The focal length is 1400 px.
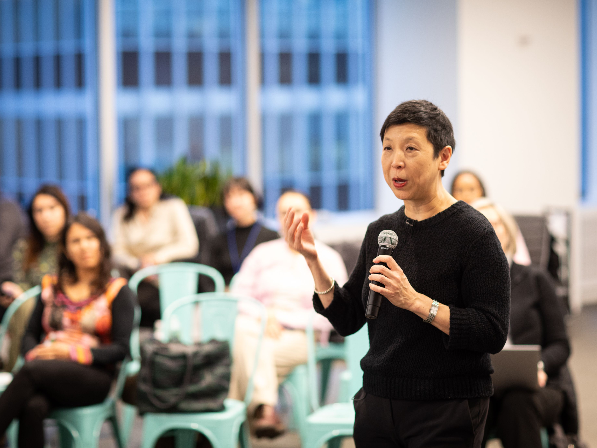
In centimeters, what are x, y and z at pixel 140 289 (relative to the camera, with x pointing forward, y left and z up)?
(796, 90, -37)

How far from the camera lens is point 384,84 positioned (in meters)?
12.4

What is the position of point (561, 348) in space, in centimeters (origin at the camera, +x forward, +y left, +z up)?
(529, -100, -47)

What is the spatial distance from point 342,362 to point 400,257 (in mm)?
6880

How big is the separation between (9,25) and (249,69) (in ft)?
6.50

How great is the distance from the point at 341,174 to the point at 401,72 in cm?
133

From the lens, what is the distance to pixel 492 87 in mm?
11238

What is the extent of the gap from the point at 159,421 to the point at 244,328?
131 centimetres

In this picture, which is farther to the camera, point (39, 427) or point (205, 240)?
point (205, 240)

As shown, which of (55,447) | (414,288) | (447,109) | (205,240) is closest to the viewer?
(414,288)

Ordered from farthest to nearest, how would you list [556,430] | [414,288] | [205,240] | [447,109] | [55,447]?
[447,109] > [205,240] > [55,447] > [556,430] > [414,288]

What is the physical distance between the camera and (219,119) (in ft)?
38.0

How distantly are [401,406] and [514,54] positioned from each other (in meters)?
8.96

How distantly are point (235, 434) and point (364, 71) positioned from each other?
7.81 m

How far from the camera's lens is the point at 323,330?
675 centimetres

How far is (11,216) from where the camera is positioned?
335 inches

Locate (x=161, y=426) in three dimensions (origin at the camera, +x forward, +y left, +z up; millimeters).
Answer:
(5291, 519, -767)

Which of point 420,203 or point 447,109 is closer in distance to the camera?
point 420,203

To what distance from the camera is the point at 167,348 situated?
5.35 m

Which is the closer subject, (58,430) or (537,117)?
(58,430)

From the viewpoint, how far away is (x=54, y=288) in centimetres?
604

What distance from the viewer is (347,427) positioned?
16.7 ft

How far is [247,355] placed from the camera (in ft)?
20.7
